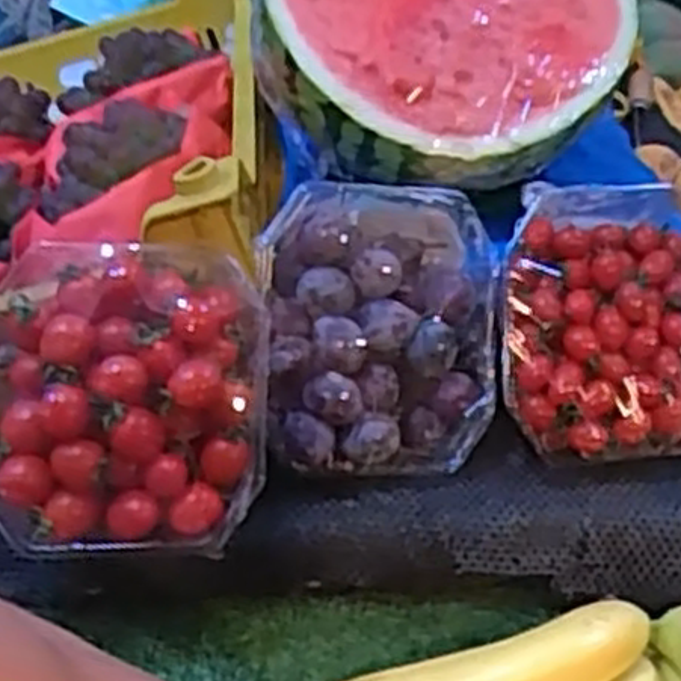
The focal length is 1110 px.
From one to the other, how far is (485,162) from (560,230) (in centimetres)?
5.9

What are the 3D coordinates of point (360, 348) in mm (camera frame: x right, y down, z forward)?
(11, 4, 597)

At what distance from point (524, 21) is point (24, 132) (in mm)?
366

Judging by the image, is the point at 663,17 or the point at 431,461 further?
the point at 663,17

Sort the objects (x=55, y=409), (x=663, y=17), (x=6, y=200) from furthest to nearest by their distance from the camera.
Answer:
(x=663, y=17) > (x=6, y=200) > (x=55, y=409)

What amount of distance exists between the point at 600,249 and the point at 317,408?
0.179 meters

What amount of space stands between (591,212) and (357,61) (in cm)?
15.6

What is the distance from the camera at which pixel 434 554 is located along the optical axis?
0.591 meters

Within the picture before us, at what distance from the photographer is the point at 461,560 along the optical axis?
1.945 ft

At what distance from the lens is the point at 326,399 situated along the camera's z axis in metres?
0.586

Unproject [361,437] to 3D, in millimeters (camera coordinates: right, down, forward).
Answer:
(12, 52, 595)

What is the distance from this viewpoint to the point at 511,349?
60.6 centimetres

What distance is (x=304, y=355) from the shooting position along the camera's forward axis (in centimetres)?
58.6

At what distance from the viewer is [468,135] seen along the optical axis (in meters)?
0.616

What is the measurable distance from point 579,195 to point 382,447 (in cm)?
17.6

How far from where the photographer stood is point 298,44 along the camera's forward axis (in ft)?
2.060

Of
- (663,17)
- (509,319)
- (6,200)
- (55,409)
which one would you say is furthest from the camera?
(663,17)

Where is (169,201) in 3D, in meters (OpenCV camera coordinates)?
(-0.088, -0.072, 0.585)

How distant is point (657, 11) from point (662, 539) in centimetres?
88.3

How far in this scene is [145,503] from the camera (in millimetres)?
557

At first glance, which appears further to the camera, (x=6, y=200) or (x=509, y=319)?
(x=6, y=200)

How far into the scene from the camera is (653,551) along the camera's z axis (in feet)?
1.973

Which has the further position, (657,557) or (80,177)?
(80,177)
